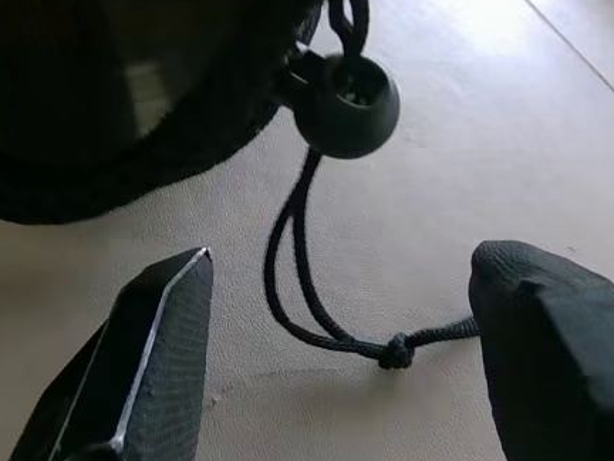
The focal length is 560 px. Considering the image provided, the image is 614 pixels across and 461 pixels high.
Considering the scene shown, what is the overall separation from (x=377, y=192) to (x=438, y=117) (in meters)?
0.05

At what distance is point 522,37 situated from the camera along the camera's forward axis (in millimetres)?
232

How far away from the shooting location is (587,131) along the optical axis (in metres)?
0.21

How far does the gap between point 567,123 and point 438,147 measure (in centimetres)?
6.2

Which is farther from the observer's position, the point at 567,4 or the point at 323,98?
the point at 567,4

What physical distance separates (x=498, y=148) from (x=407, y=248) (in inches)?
2.40

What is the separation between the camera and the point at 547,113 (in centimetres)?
20.9

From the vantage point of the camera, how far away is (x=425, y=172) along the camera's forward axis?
17.3cm

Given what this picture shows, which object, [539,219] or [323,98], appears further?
[539,219]

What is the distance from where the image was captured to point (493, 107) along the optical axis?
20.1 centimetres

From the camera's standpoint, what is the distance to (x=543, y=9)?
0.811ft

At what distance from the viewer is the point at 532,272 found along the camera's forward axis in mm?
79

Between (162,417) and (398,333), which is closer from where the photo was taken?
(162,417)

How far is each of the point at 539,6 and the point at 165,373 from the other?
24.4 centimetres

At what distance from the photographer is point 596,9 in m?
0.26

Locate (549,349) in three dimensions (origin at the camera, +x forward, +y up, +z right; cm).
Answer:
(6.7, -1.4, 2.8)

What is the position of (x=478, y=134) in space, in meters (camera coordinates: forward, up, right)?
(0.191, 0.032, 0.058)
